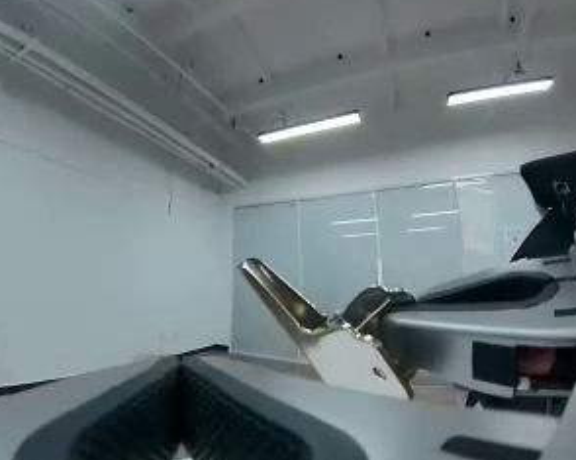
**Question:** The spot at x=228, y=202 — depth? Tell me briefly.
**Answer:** About 4.79 meters from the camera.

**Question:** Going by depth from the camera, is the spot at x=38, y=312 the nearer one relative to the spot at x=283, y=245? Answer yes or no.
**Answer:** yes

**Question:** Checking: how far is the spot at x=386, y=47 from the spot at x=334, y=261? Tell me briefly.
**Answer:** Roughly 2.71 meters.

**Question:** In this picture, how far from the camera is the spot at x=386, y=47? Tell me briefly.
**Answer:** Roughly 3.23 meters from the viewpoint.

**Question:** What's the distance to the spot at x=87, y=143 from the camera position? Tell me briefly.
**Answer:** The spot at x=87, y=143 sits about 2.35 meters away.

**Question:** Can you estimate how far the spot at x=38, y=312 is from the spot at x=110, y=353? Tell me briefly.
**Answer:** Around 0.97 meters, point to point.

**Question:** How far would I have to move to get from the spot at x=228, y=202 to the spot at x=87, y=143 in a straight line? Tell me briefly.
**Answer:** 2.66 meters or so.

